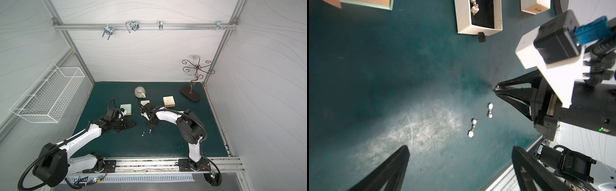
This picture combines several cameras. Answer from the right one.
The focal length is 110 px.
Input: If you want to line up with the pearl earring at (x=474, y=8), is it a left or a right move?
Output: right
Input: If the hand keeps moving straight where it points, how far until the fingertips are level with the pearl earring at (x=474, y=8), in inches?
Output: 5.0
